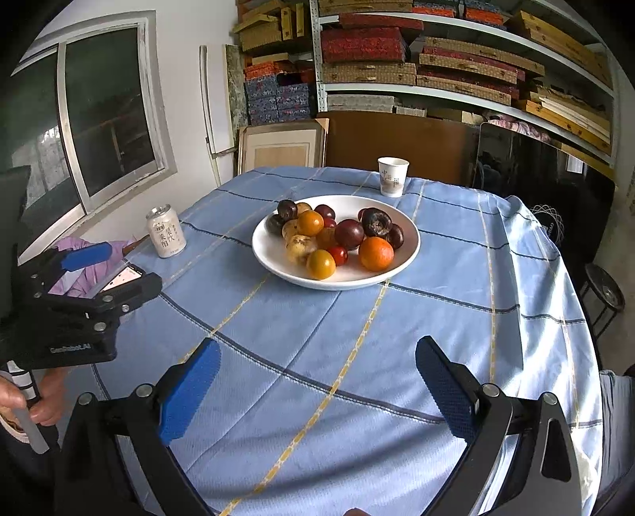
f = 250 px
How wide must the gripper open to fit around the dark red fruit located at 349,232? 4.0 centimetres.
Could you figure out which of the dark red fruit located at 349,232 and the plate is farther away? The plate.
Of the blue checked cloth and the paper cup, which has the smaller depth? The blue checked cloth.
